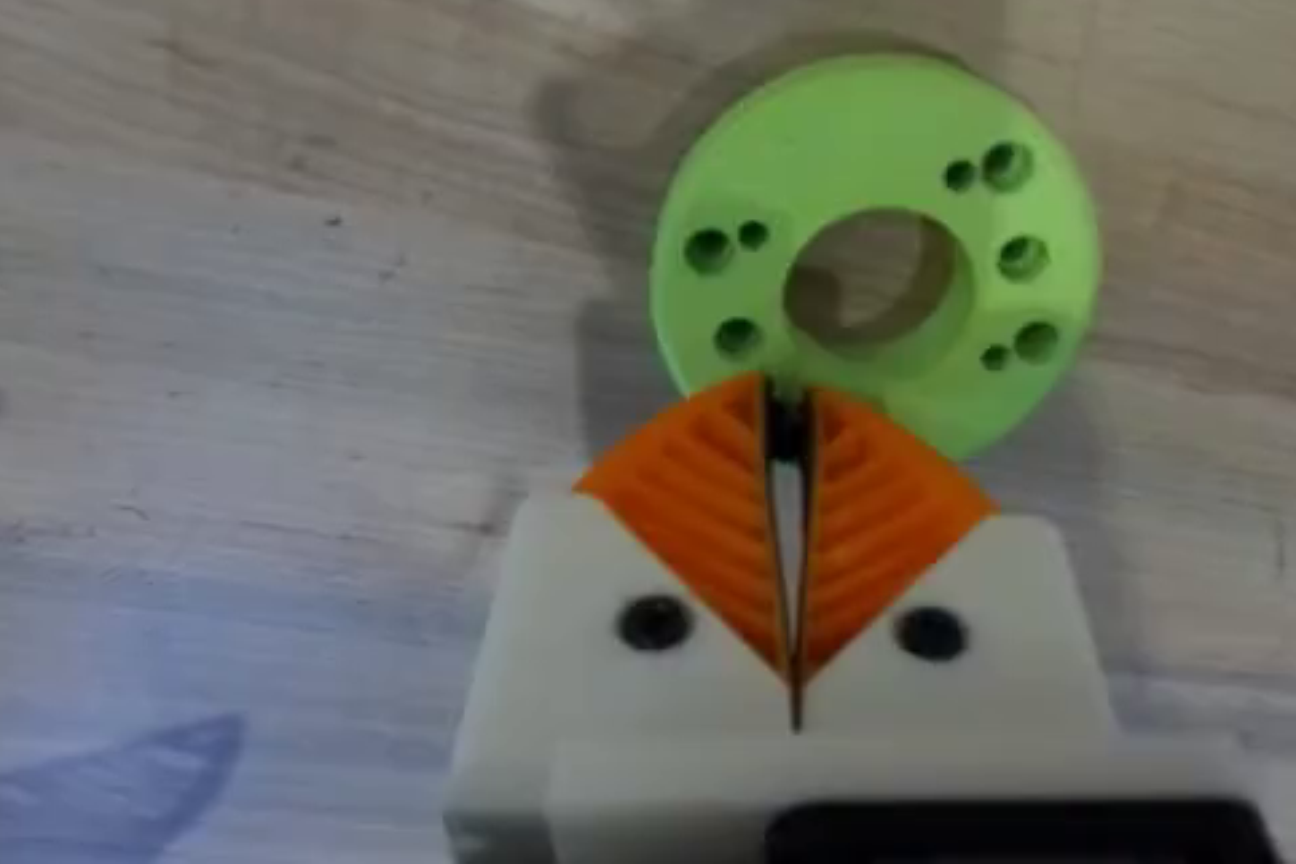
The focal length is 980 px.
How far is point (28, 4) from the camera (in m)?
0.177
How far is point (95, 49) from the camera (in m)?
0.182
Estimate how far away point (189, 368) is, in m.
0.209
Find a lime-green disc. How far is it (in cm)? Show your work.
Pixel: (846, 135)
Opposite edges: (670, 191), (1095, 294)
Size in the image = √((1095 − 670)² + (294 − 191)²) = 437 px
True size ≈ 9.0 cm
Distance from the camera = focal length × true size / size in the image = 980 × 9.0 / 437 = 20.2 cm
